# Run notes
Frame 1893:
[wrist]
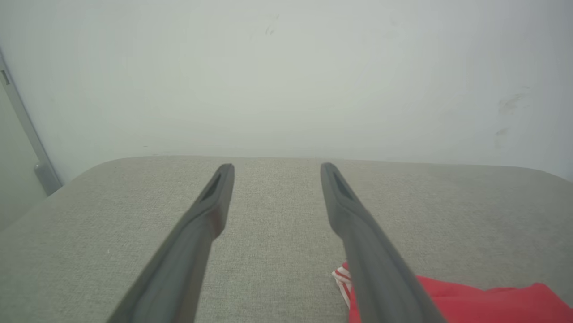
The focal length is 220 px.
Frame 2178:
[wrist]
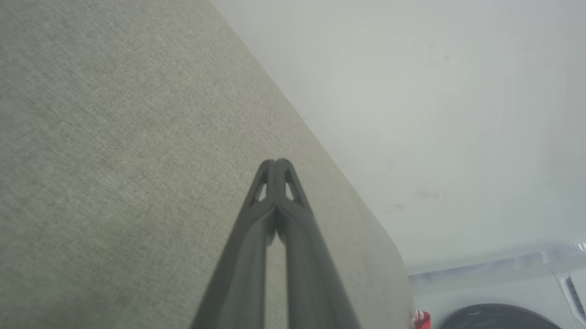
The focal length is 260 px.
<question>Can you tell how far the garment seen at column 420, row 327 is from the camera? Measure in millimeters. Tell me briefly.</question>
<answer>Around 508 mm.</answer>
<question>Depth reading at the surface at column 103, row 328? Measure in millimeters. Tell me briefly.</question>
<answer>Looks like 129 mm.</answer>
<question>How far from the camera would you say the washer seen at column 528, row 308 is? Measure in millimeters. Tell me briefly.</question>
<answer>888 mm, roughly.</answer>
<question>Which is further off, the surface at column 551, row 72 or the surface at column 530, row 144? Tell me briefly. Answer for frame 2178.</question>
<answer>It's the surface at column 530, row 144.</answer>
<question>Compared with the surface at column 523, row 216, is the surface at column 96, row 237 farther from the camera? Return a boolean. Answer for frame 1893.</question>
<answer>False</answer>
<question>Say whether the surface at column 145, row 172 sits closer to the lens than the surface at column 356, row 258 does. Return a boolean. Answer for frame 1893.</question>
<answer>False</answer>
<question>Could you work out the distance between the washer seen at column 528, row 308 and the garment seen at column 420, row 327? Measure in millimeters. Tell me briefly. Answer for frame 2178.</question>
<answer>~709 mm</answer>
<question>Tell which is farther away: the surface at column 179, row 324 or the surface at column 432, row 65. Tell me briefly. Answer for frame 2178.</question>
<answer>I'd go with the surface at column 432, row 65.</answer>
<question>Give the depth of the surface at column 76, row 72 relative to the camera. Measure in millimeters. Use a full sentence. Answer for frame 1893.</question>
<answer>The camera is 570 mm from the surface at column 76, row 72.</answer>
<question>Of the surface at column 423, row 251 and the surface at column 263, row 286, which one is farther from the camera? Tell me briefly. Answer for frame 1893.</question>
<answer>The surface at column 423, row 251 sits farther back.</answer>
